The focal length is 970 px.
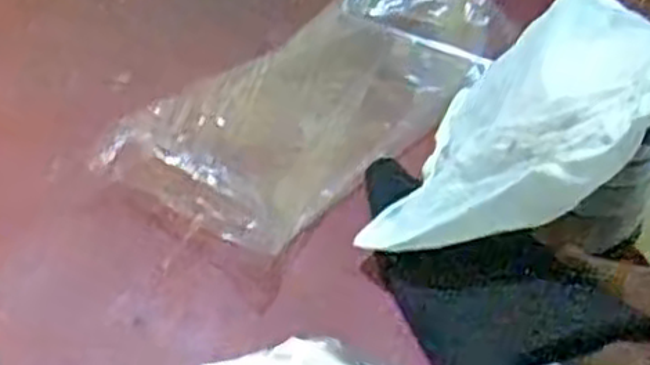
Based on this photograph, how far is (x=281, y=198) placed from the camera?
31.70 inches

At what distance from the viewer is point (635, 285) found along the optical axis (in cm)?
62.7

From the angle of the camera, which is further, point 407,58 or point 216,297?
point 407,58

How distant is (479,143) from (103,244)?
296mm

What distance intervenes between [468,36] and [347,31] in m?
0.12

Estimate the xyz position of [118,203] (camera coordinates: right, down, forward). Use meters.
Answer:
(-0.162, 0.017, 0.772)

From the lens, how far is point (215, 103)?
32.67 inches

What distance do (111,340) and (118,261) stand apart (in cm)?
7.0

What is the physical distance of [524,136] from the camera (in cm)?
66.1

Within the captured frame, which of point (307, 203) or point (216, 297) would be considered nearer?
point (216, 297)

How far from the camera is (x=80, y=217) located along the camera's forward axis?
770 millimetres

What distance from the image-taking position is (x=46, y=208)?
78.3 cm

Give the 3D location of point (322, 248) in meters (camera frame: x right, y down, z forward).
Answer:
(-0.001, 0.051, 0.748)

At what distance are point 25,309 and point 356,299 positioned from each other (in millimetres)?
240

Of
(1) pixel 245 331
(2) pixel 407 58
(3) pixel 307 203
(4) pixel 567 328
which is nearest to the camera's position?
(4) pixel 567 328

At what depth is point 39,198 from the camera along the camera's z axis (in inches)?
31.12

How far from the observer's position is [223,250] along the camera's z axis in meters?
0.72

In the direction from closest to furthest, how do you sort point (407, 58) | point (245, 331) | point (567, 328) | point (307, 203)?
point (567, 328), point (245, 331), point (307, 203), point (407, 58)

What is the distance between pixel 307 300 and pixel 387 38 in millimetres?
341

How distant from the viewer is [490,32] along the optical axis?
955mm

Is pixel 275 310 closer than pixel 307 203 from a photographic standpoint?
Yes

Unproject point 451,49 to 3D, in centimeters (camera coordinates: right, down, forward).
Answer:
(12.5, -13.2, 95.2)

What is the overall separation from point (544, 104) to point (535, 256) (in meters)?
0.11
